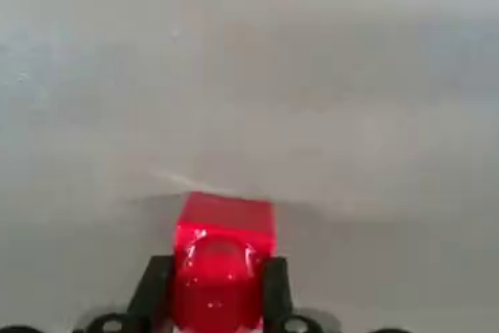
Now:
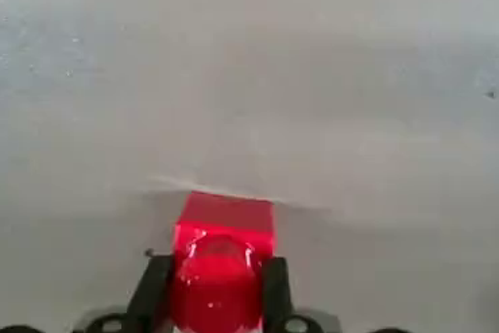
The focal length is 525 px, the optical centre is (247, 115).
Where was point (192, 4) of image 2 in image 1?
out of view
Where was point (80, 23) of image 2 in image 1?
[170, 20]
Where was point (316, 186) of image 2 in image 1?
[414, 169]
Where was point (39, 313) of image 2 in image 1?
hidden
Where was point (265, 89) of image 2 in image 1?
[358, 75]
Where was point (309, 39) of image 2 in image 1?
[400, 22]
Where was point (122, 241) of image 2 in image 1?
hidden
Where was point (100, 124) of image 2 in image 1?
[195, 120]
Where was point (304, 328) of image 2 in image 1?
on the gripper
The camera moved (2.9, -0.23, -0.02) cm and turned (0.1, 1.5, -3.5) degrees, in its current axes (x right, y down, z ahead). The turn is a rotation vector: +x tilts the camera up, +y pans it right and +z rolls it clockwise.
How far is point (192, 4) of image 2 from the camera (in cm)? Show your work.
Same point in image 1: out of view, so can't triangulate
Estimated depth: about 18.4 cm
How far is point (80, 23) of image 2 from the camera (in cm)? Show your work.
Same point in image 1: (170, 20)
Lens distortion: small
With the camera's turn undone = (170, 20) rotated by (-0.1, -1.5, 3.5) degrees = (162, 16)
Disparity in x = 162 - 80 = 82 px
Pixels from centre = 162 - 247 = -85 px
Depth = (focal length * move right - pixels from centre * move ahead) / disparity = (525 * 2.9 - (-85) * (-0.02)) / 82 = (1522.5 - 1.7) / 82 = 1520.8 / 82 = 18.5 cm
